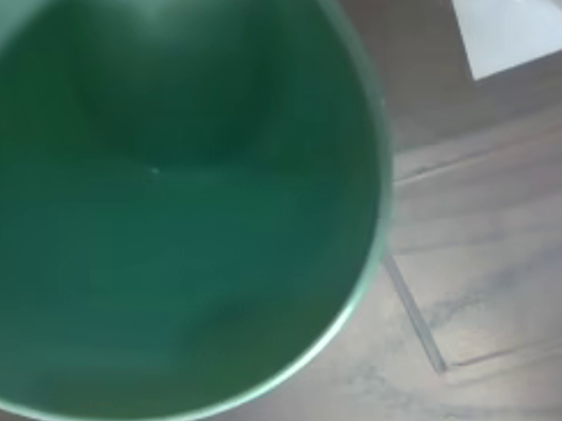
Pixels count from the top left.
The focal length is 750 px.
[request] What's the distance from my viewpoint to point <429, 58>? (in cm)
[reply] around 21.9 cm
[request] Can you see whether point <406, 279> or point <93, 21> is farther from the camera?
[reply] point <406, 279>
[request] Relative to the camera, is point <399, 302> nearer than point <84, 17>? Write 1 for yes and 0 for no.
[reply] 0
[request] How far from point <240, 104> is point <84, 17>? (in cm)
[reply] around 4.4 cm
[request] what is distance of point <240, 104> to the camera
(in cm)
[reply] around 20.2 cm
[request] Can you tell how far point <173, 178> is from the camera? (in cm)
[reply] around 20.7 cm
